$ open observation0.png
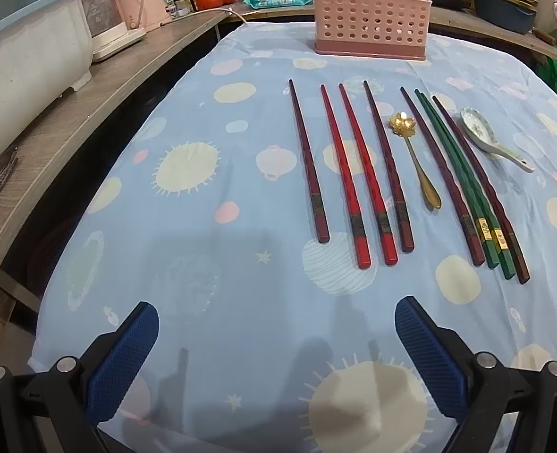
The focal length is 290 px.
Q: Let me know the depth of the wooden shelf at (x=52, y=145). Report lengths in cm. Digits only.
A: 24.5
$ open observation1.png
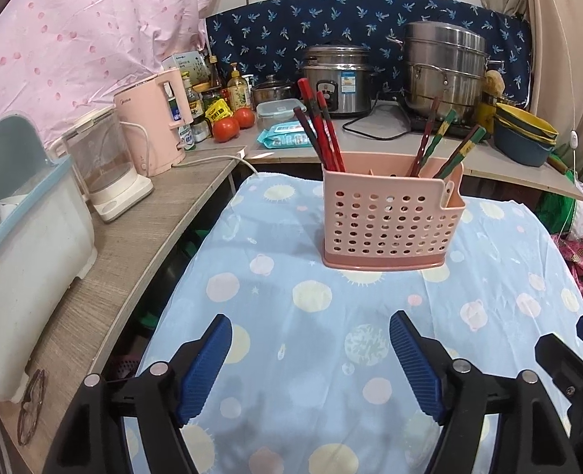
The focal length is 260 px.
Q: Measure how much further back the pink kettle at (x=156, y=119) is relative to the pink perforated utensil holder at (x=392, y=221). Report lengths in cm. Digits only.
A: 22.2
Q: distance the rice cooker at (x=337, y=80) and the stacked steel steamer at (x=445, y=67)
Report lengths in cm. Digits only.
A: 33.7
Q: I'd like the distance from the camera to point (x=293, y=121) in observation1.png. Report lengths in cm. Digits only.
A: 72.1
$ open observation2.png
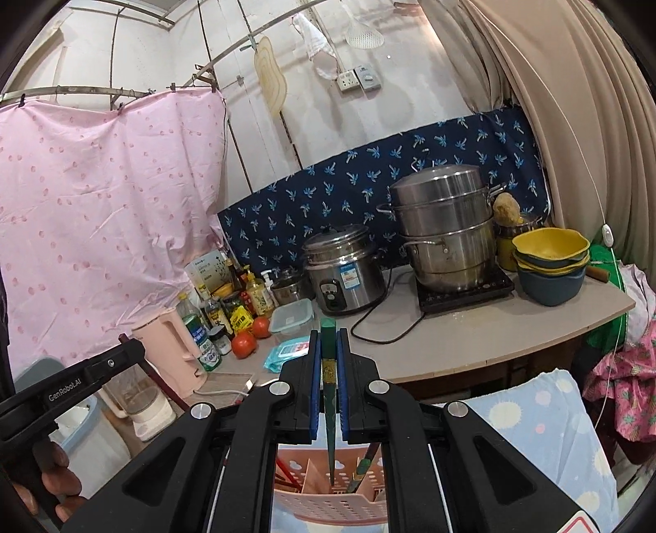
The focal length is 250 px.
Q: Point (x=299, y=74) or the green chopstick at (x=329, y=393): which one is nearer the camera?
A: green chopstick at (x=329, y=393)
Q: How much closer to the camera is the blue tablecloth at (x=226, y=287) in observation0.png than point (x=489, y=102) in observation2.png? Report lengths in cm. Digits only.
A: 50.5
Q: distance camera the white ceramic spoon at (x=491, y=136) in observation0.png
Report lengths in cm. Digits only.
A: 23.6
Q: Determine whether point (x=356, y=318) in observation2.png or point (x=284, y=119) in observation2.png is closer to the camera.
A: point (x=356, y=318) in observation2.png
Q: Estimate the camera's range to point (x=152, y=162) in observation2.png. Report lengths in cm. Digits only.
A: 78.2
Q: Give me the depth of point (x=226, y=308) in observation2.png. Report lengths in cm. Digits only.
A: 95.2
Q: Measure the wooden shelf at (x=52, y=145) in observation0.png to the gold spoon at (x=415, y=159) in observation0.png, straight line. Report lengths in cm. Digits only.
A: 37.8
